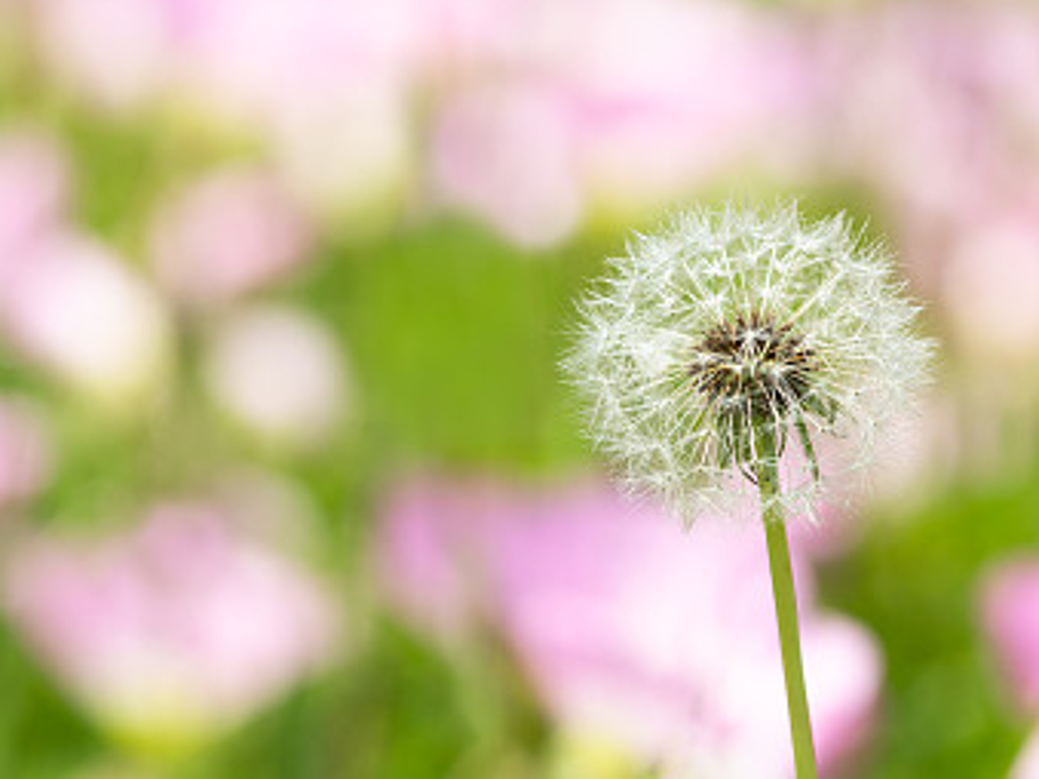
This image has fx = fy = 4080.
- the dandelion seed at pixel (749,360) width estimate: 45 mm
- the dandelion seed at pixel (749,360) distance from lens: 506 mm
